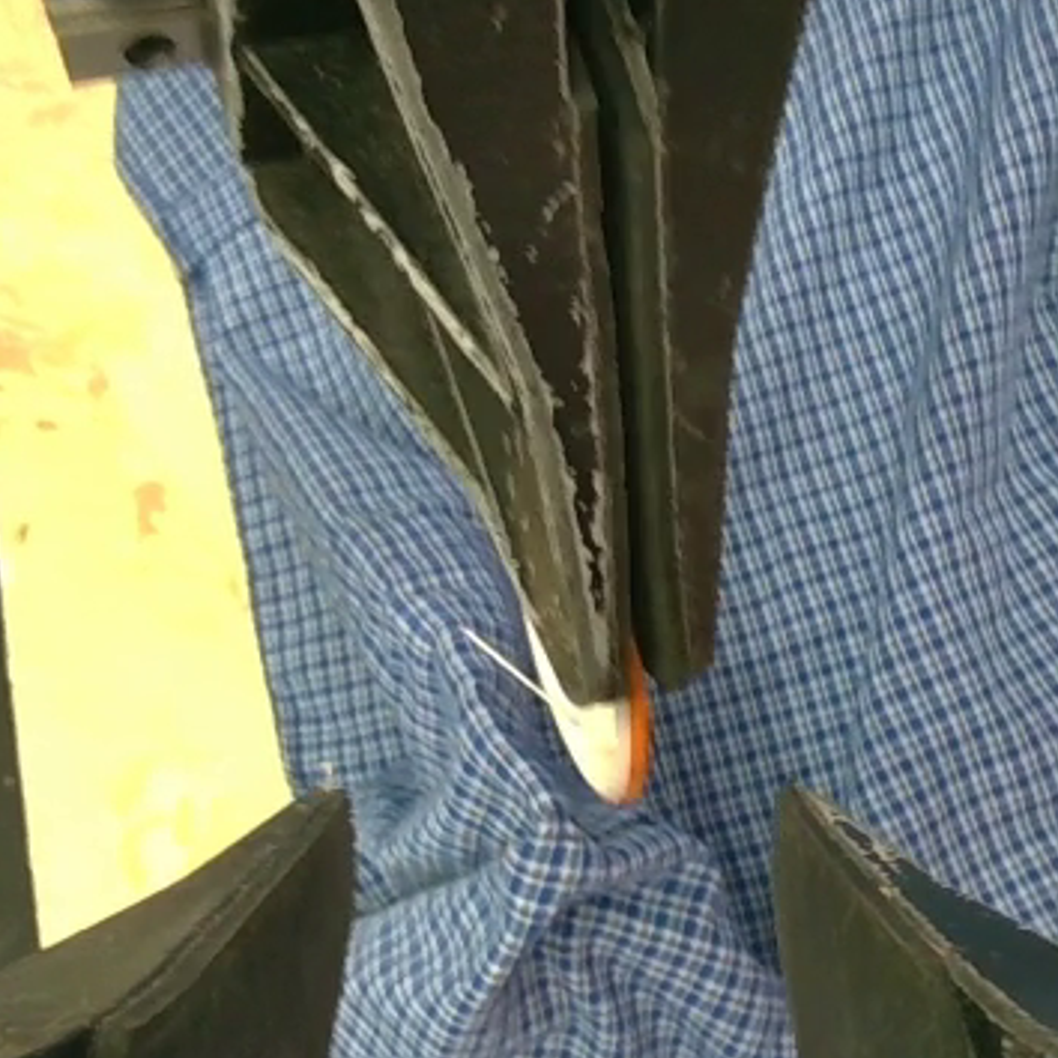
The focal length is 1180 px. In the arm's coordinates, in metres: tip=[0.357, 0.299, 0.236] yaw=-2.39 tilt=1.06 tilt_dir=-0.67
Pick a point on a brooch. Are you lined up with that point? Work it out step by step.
Brooch: pixel (623, 748)
Where the gripper would land if it went straight down: (754, 843)
Error right in the picture ≈ 0.010 m (as if seen from straight overhead; perspective puts the point's pixel left of the landing spot)
Error up in the picture ≈ 0.007 m
Picture right, in the arm's axes = (cos(yaw), sin(yaw)) = (cos(-2.39), sin(-2.39)) = (-0.731, -0.683)
Picture up, in the arm's axes = (-sin(yaw), cos(yaw)) = (0.683, -0.731)
Move = error right × picture right + error up × picture up = 0.010 × (-0.731, -0.683) + 0.007 × (0.683, -0.731) = (-0.003, -0.012) m
Goal = tip + move = (0.357, 0.299) + (-0.003, -0.012) = (0.354, 0.287) m
Length of the move = √((-0.003)² + (-0.012)²) = 0.012 m
Lined up (within 0.02 m)? 0.012 < 0.02, so yes
